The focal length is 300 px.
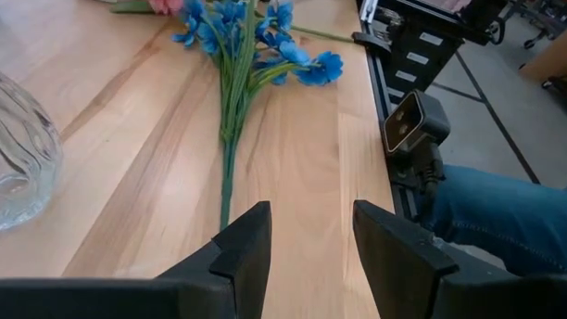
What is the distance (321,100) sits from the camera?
0.303 meters

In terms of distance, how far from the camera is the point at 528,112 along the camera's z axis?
2.781 metres

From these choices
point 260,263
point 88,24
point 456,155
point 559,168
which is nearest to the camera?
point 260,263

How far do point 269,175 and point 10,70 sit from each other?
0.645 feet

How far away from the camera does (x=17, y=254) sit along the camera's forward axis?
13.9cm

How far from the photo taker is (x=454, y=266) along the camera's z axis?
6.0 centimetres

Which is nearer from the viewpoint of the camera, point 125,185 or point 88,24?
point 125,185

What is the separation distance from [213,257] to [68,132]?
0.182 metres

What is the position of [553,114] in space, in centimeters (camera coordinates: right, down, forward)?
(265.0, -44.0, 293.1)

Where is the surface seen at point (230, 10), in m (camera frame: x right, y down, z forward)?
(-0.047, -0.131, 0.265)

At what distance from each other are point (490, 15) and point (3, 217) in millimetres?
759

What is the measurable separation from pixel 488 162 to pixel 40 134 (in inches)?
94.30

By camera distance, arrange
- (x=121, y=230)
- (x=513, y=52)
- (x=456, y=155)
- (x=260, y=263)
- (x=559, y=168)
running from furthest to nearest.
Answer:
(x=513, y=52) → (x=559, y=168) → (x=456, y=155) → (x=121, y=230) → (x=260, y=263)

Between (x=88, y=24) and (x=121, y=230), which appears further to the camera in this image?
(x=88, y=24)

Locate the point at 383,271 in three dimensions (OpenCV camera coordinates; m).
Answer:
(0.027, 0.030, 0.079)

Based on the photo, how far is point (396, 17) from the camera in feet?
1.964

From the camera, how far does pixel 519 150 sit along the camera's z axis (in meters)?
2.240

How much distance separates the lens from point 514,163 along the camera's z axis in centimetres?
209.9

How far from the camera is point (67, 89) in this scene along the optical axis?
0.702ft

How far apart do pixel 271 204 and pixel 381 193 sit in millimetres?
95

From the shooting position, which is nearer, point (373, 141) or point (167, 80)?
point (167, 80)

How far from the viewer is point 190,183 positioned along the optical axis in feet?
0.636

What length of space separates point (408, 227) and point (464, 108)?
9.123 ft
